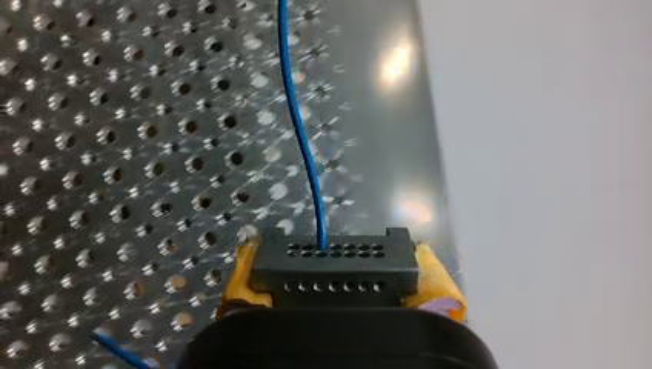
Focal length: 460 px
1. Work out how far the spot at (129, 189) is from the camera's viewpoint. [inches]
9.3 in
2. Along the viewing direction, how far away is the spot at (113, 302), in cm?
23.5 cm
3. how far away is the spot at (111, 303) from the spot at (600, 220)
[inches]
10.8 in
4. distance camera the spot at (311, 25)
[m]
0.247 m
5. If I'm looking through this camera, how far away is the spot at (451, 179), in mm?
260 mm
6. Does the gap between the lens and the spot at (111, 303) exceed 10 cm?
yes
